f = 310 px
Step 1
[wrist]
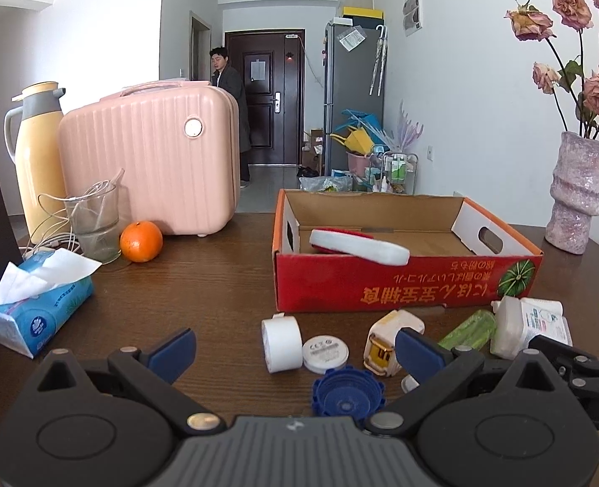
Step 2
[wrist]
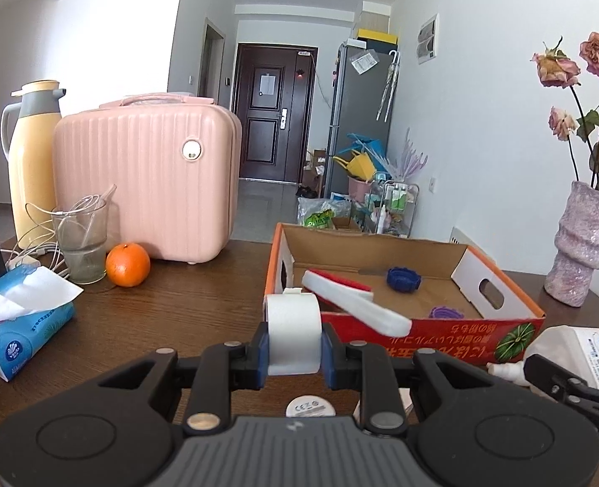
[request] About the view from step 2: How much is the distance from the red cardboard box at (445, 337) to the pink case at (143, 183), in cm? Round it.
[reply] 42 centimetres
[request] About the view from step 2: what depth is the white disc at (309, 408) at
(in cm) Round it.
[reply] Depth: 24 centimetres.
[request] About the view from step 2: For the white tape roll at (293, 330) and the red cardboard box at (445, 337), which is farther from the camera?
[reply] Looks like the red cardboard box.
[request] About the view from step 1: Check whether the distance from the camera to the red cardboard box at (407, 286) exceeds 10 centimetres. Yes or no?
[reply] yes
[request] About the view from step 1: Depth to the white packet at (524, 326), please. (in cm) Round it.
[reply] 23 centimetres or so.
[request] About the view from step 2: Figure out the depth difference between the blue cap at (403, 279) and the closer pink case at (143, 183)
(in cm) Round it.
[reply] Approximately 6 centimetres.
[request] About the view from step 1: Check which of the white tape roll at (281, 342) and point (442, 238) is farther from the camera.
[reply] Point (442, 238) is farther.
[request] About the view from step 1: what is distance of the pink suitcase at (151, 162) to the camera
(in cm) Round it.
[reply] Looks like 42 centimetres.
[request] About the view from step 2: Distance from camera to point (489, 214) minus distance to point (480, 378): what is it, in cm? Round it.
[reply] Around 108 centimetres deeper.
